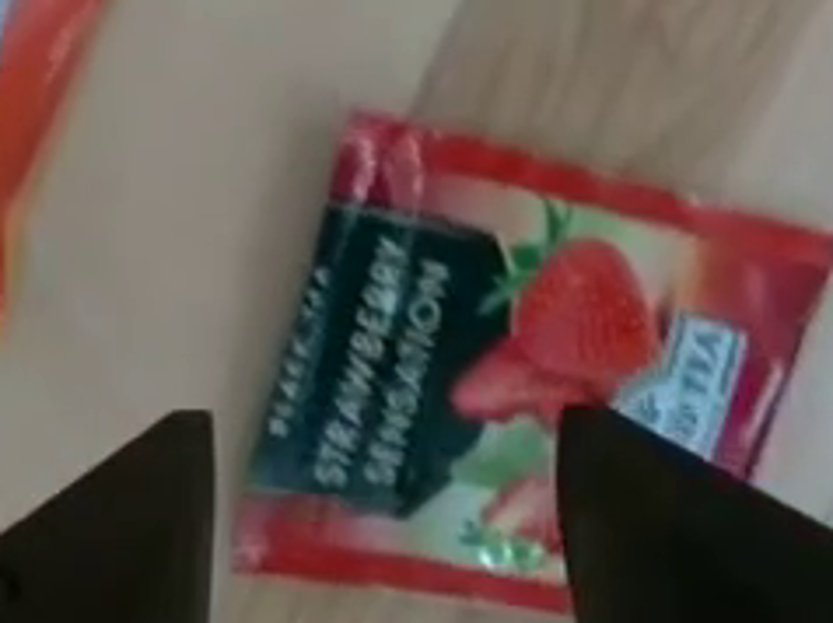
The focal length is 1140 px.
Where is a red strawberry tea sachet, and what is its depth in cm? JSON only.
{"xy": [530, 288], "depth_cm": 15.6}
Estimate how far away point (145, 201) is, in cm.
14.7
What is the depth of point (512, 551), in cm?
16.6
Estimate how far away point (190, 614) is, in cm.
9.2
